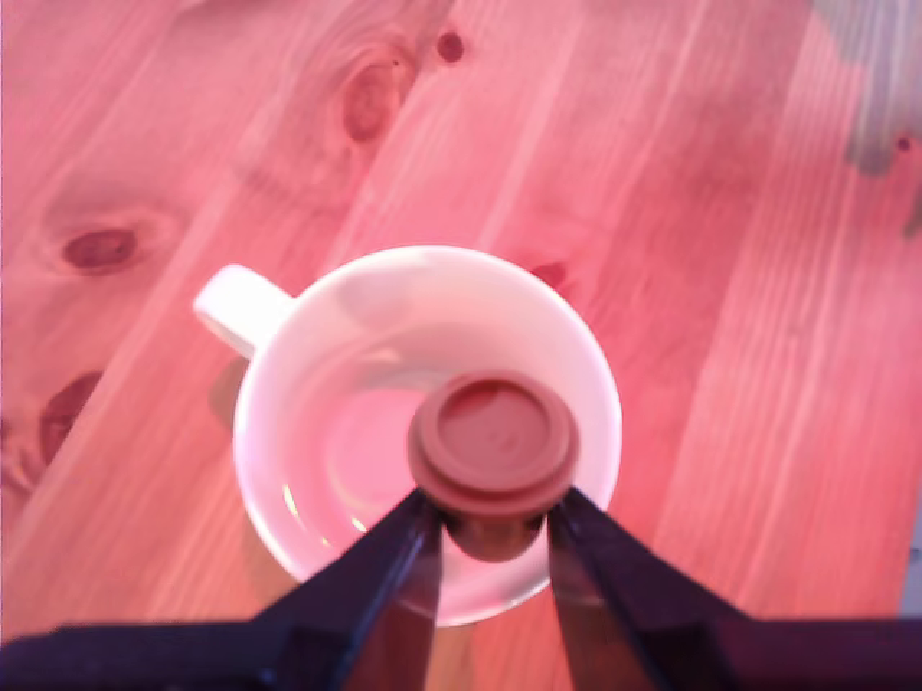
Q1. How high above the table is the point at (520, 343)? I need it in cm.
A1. 6.2 cm

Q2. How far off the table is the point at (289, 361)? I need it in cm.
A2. 7.3 cm

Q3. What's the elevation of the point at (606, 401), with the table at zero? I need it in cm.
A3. 7.8 cm

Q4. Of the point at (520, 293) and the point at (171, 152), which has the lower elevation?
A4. The point at (171, 152)

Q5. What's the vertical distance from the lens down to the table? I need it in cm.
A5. 21.7 cm

